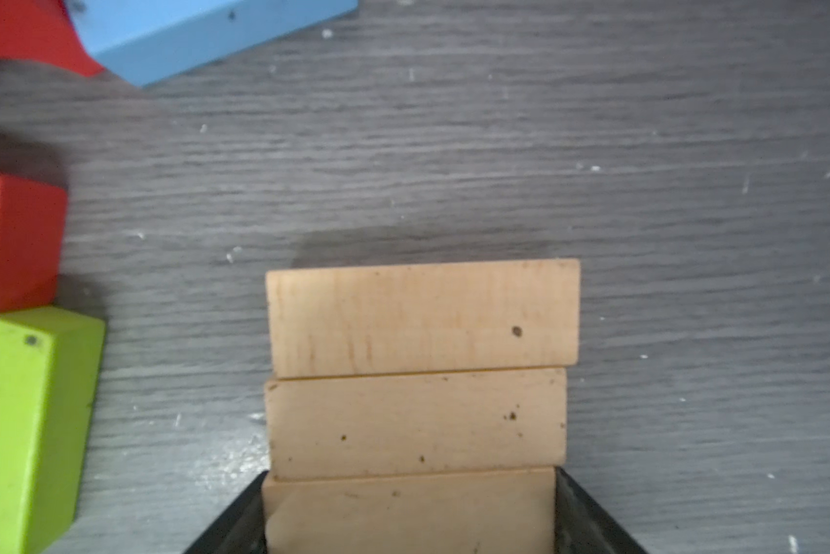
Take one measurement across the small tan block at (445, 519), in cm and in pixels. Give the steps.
Actual span: about 6.8 cm
Edges: (266, 525), (553, 516)
Span in the image = sqrt((553 - 266)^2 + (525 - 516)^2) = 287 px
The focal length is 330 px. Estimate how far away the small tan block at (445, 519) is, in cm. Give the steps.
Depth = focal length * actual span / span in the image = 330 * 6.8 / 287 = 7.8 cm
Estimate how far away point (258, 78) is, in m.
0.084
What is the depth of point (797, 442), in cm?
9.7
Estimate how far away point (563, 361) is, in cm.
7.6
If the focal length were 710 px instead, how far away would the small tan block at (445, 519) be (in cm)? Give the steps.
Depth = focal length * actual span / span in the image = 710 * 6.8 / 287 = 16.8 cm
